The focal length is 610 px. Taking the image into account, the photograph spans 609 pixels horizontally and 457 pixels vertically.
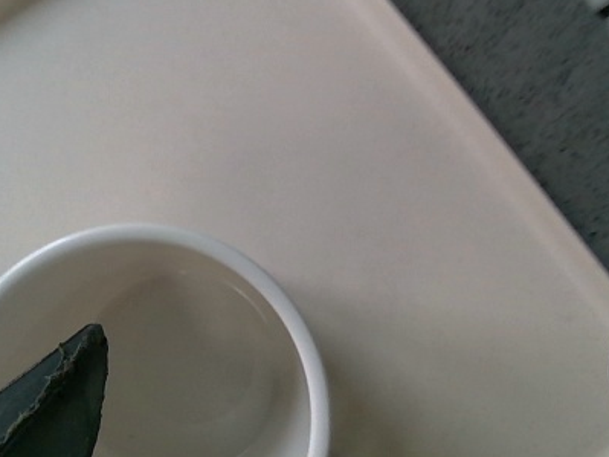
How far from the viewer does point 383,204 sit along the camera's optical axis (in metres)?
0.24

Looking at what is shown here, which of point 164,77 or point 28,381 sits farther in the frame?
point 164,77

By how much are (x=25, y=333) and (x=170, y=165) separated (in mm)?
92

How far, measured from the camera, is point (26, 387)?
82 millimetres

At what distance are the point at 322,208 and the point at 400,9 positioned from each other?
0.294 ft

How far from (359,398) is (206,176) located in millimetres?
102

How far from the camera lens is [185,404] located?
22.5cm

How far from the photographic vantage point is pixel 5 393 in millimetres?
81

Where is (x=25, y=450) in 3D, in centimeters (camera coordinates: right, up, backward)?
(-3.5, -2.7, -7.6)

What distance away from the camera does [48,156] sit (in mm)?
233

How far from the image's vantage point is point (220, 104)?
239 millimetres

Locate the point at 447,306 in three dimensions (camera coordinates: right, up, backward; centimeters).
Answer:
(5.5, -3.0, -23.6)

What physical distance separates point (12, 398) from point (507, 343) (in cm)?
19.6

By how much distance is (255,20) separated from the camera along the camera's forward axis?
0.24 metres

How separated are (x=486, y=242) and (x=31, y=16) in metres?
0.20

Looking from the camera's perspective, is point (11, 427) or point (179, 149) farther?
point (179, 149)

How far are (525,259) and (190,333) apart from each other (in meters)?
0.13

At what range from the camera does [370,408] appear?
22.9cm

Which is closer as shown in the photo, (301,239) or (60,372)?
(60,372)

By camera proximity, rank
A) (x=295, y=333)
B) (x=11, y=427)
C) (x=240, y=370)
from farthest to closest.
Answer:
(x=240, y=370), (x=295, y=333), (x=11, y=427)

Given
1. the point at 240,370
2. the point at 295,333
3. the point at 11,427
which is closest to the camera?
the point at 11,427

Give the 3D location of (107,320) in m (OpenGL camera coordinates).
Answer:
(-0.072, -0.033, -0.224)

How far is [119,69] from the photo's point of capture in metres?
0.24
